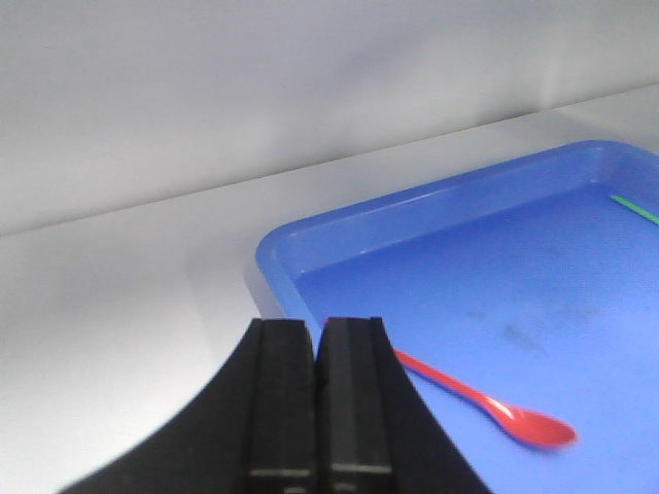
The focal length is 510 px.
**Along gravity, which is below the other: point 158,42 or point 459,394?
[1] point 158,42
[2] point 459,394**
2

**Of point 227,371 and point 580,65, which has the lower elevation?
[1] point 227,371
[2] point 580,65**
2

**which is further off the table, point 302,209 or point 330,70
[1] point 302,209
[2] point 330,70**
2

